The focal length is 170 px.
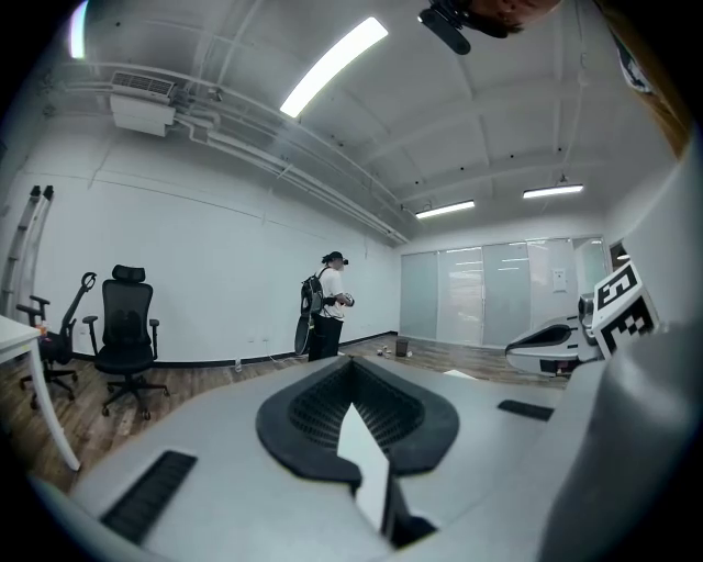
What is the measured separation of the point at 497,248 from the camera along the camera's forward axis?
10.022ft

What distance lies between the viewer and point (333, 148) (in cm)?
182.2

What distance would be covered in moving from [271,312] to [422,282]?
3736mm

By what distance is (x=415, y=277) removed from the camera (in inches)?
175.22

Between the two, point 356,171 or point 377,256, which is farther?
point 377,256

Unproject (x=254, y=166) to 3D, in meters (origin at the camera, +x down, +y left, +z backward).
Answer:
(-1.746, 1.478, -2.073)

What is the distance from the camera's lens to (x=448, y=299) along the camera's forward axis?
376.4 centimetres

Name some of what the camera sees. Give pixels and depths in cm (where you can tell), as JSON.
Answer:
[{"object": "office chair", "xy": [124, 330]}, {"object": "standing person", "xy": [327, 313], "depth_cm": 167.8}]

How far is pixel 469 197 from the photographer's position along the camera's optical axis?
3323 millimetres

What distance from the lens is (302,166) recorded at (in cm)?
244.4

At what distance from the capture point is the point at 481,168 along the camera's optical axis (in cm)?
240.2

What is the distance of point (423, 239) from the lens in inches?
172.01

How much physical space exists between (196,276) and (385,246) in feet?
13.689

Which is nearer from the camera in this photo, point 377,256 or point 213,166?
point 213,166

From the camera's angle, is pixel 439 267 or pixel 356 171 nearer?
pixel 356 171

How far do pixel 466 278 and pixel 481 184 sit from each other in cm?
220.2

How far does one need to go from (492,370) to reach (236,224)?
4432 mm

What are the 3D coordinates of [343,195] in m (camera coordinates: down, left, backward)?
(-1.403, 0.107, -2.638)
